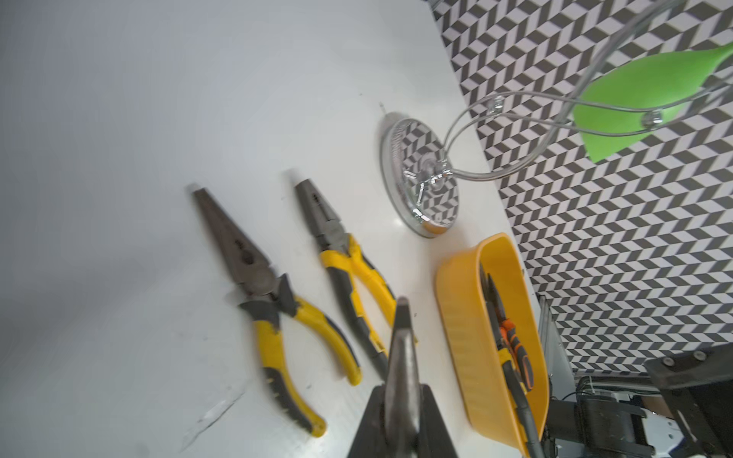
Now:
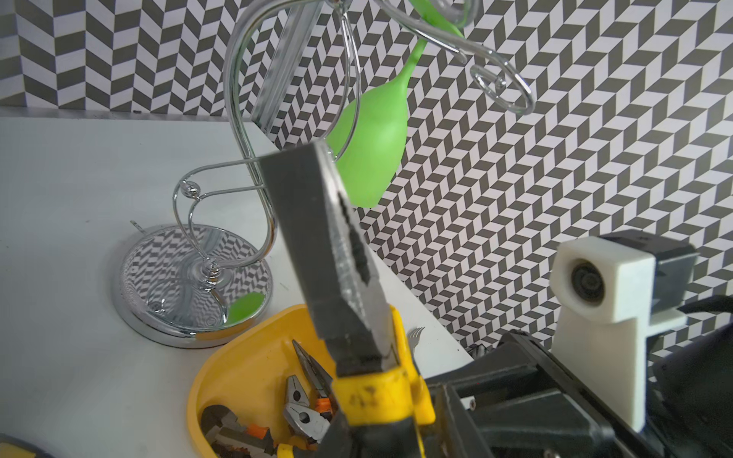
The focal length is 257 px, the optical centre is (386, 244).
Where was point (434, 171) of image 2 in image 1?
hidden
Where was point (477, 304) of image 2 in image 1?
[558, 260]
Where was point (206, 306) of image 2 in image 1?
[428, 200]
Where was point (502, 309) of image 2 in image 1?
[578, 272]
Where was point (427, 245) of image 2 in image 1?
[541, 195]
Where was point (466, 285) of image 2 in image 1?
[557, 242]
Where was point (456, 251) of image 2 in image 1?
[566, 210]
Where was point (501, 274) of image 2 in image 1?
[597, 244]
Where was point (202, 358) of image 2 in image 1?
[420, 242]
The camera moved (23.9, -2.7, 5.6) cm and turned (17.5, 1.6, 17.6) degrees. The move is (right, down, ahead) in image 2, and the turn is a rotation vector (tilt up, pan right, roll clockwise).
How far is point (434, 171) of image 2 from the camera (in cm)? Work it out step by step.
Match in image 1: hidden, so can't triangulate
Depth by eye ~ 53.5 cm
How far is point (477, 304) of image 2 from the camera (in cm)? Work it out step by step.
Match in image 1: (558, 260)
Lens distortion: small
With the camera's turn undone = (558, 260) rotated by (-17.5, -1.6, -17.6) degrees = (562, 286)
Disparity in x = 562 - 477 = 85 px
Pixels from centre = 562 - 386 = 176 px
Depth = (focal length * move right - pixels from centre * move ahead) / disparity = (257 * 23.9 - 176 * 5.6) / 85 = (6142.3 - 985.6) / 85 = 5156.7 / 85 = 60.7 cm
